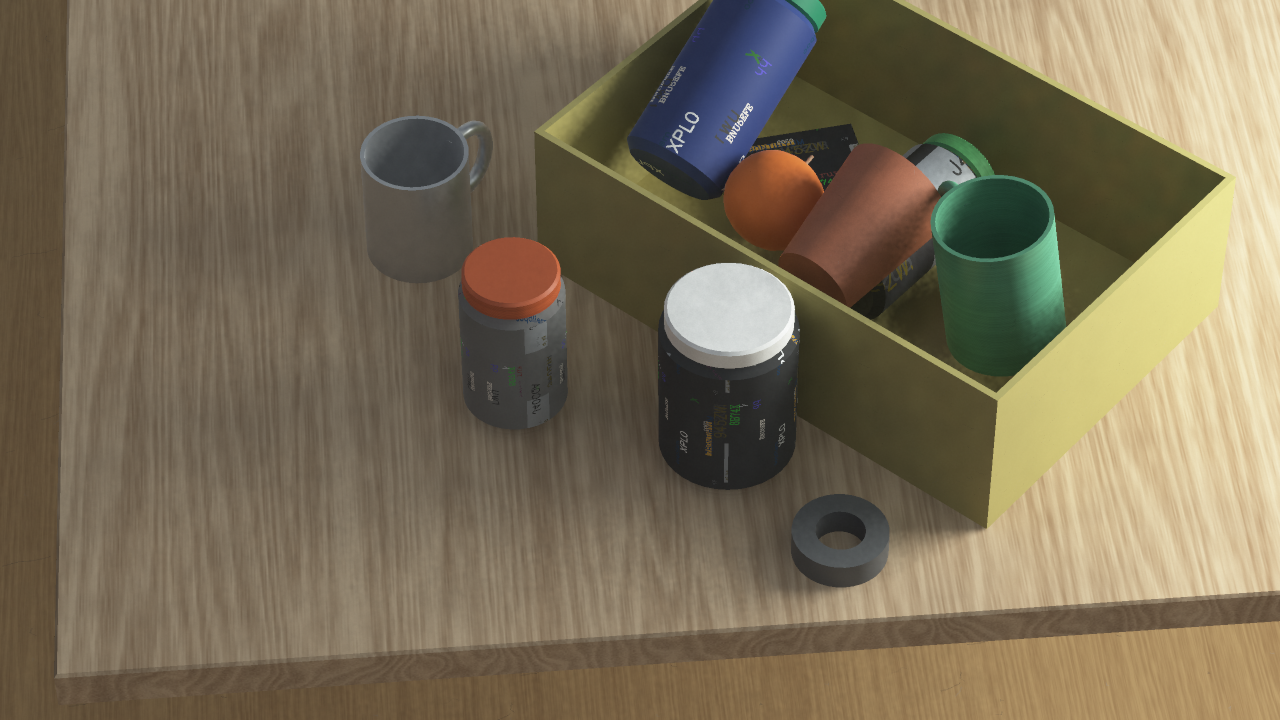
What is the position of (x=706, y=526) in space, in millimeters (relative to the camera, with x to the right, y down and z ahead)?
(43, 107, 2590)

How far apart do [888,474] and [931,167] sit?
22.6cm

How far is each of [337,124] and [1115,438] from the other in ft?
1.983

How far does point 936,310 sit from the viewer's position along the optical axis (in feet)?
8.919

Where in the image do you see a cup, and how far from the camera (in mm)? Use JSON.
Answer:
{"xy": [863, 224], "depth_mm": 2595}

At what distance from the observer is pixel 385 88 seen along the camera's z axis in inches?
113.29

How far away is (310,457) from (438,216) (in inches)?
7.52

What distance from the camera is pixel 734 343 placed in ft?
8.280

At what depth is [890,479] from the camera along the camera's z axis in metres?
2.617

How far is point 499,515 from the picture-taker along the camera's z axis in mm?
2597

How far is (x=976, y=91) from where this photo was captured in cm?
275.6

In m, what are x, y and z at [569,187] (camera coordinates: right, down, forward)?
(-0.047, -0.114, 2.681)

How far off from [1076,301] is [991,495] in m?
0.213

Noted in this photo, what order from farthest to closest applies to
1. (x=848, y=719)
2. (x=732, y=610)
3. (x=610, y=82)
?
1. (x=848, y=719)
2. (x=610, y=82)
3. (x=732, y=610)

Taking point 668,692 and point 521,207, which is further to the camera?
point 668,692

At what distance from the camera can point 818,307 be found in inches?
101.20

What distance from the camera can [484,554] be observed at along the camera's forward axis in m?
2.575

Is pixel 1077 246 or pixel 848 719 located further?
pixel 848 719
